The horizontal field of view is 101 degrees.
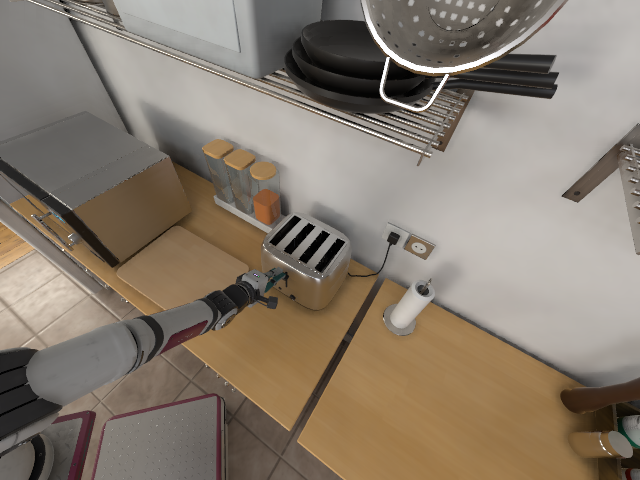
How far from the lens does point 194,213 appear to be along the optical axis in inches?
49.04

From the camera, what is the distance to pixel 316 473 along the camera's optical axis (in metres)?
1.39

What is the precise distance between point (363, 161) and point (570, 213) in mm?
521

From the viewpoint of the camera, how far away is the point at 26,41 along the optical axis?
1055 millimetres

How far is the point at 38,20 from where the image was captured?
1.06m

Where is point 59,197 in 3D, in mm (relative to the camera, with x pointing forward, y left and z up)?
(834, 816, 133)

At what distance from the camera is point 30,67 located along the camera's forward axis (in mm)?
1095

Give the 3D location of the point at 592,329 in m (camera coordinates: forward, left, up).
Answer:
(0.773, -0.791, -0.260)

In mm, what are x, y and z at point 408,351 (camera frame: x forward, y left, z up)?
(930, -309, -389)

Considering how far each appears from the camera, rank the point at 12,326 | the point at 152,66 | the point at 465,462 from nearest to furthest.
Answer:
1. the point at 465,462
2. the point at 152,66
3. the point at 12,326

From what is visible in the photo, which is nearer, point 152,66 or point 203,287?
point 203,287

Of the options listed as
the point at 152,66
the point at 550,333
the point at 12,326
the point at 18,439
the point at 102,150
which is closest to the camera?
the point at 18,439

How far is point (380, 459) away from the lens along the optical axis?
742mm

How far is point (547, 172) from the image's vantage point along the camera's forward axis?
583mm

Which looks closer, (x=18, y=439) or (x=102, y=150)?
(x=18, y=439)

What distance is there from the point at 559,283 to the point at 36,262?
307.6cm

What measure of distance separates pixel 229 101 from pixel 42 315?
2.00 m

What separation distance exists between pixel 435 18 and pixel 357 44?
262 mm

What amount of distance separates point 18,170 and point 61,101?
54.9 cm

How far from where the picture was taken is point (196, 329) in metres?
0.49

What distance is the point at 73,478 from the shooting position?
575 mm

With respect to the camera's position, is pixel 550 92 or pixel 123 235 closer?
pixel 550 92

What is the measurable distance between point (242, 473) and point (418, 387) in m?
1.14
